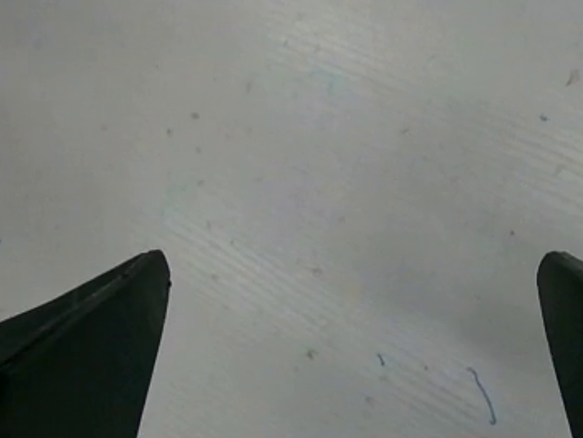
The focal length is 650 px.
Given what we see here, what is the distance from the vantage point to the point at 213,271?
306 millimetres

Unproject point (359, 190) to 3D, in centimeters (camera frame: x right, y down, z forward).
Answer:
(3.0, -1.2, 28.2)

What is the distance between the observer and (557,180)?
252 mm

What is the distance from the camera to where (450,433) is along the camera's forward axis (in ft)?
0.870

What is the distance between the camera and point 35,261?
34.3 centimetres

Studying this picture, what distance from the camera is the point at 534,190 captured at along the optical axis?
25.6cm

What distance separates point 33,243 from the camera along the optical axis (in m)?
0.343

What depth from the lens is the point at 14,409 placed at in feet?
0.294

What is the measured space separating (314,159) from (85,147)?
0.122 m

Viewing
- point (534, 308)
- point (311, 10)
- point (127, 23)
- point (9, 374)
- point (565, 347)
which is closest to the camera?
point (9, 374)

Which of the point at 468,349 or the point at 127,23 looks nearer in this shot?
the point at 468,349

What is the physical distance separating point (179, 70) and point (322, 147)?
0.273ft

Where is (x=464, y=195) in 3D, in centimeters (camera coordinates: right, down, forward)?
(7.3, -1.0, 26.6)

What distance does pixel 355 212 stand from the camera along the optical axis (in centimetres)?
28.2

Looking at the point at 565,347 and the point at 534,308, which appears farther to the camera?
the point at 534,308

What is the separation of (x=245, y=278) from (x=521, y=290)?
0.121 meters

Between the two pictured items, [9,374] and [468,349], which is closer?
[9,374]

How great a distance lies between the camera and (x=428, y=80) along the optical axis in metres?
0.273

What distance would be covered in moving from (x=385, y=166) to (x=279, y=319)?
0.083 metres

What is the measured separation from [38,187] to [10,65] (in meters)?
0.068

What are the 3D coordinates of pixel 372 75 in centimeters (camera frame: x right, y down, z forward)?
(3.6, -6.3, 28.1)

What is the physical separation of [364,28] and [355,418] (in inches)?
6.68

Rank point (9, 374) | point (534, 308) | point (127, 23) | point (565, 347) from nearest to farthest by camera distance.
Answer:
1. point (9, 374)
2. point (565, 347)
3. point (534, 308)
4. point (127, 23)
